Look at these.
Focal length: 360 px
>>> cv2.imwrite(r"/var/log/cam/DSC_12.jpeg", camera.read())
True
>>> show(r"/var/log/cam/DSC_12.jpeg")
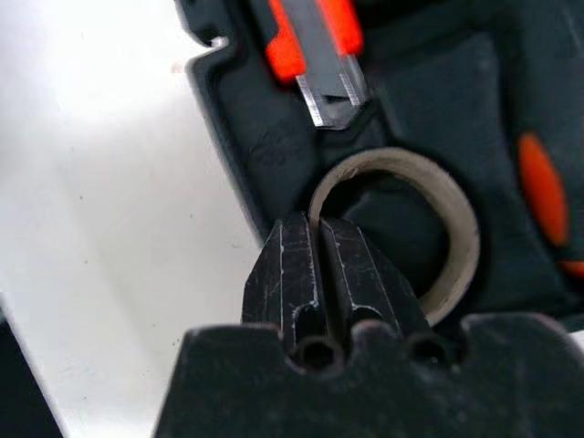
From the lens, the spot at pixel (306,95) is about 0.101 m away.
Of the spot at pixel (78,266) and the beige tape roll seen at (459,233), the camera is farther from the spot at pixel (78,266).
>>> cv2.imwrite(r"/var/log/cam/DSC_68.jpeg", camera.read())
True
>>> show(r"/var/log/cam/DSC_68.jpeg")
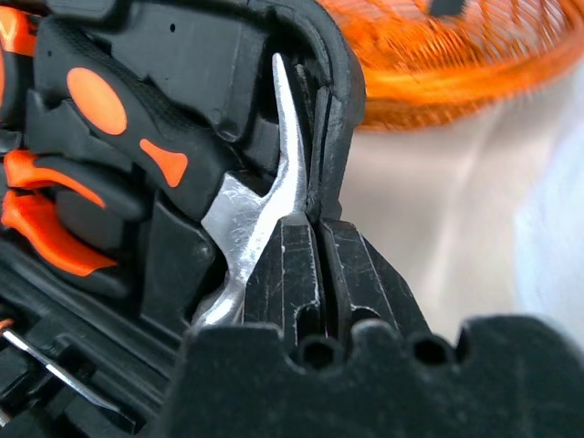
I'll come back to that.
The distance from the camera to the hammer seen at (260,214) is 0.118 m.
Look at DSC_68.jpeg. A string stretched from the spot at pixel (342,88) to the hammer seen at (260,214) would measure 0.046 m.
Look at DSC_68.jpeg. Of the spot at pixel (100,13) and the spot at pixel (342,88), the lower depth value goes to the spot at pixel (342,88).
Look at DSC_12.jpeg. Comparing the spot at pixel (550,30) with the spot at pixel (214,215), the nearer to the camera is the spot at pixel (550,30).
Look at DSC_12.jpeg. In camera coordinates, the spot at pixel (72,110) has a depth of 0.133 m.
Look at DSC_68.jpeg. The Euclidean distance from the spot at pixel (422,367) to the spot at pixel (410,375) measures 0.003 m.
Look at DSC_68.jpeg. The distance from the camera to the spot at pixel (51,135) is 0.164 m.
